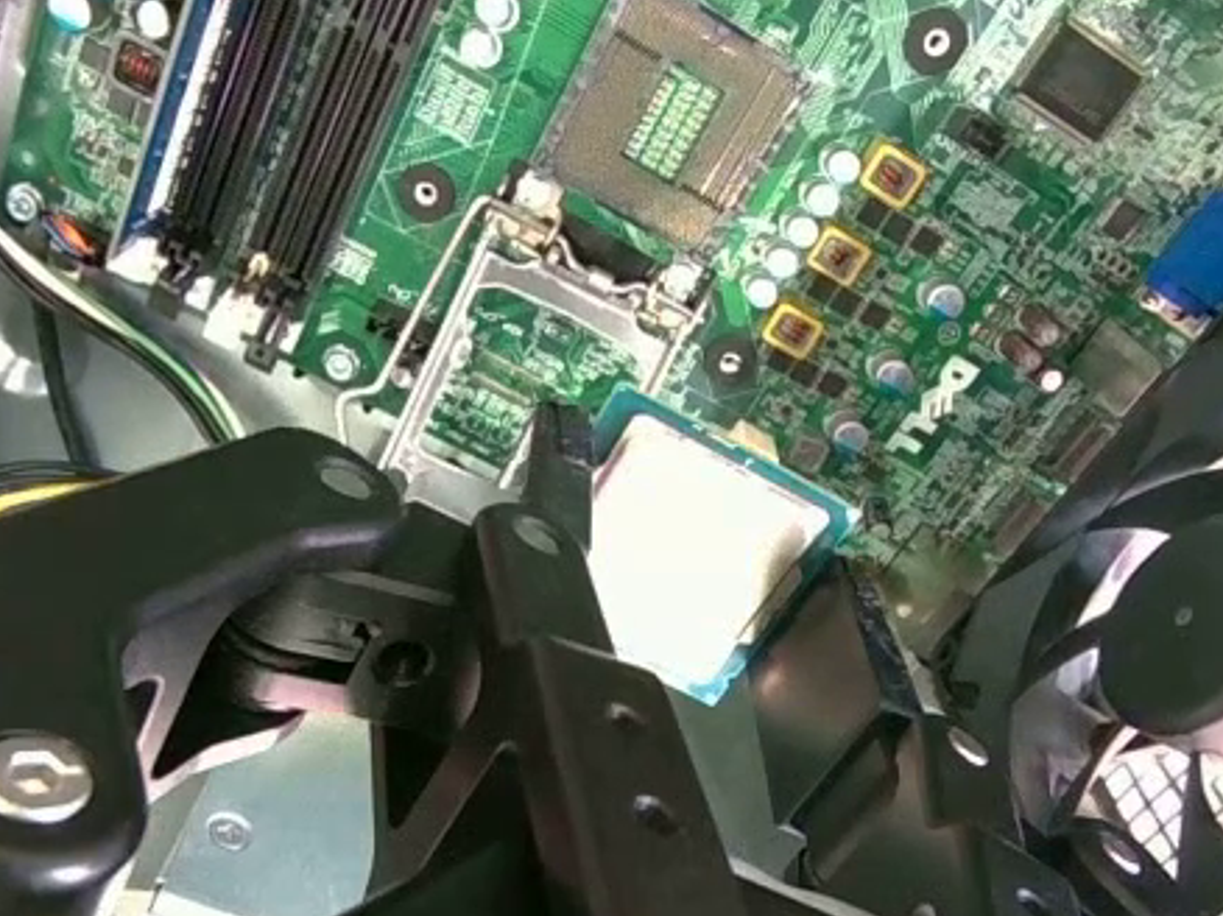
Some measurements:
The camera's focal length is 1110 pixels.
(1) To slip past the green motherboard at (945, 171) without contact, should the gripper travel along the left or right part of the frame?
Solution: Left
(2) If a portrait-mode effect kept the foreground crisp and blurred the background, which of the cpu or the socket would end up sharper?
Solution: The cpu
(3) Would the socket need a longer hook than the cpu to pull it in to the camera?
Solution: Yes
